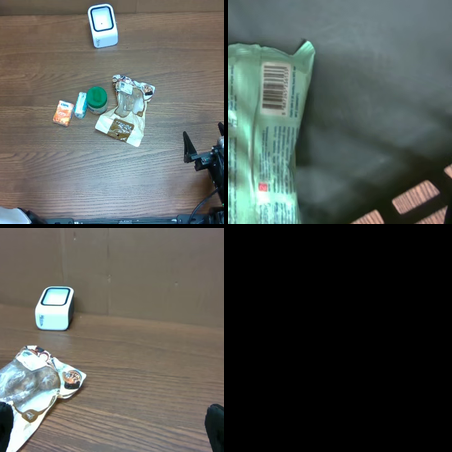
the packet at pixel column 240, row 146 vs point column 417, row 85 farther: Point column 417, row 85.
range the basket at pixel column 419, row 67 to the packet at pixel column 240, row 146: 11.8 centimetres.
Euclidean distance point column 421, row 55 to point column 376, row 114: 4.5 centimetres.
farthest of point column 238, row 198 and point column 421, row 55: Point column 421, row 55.
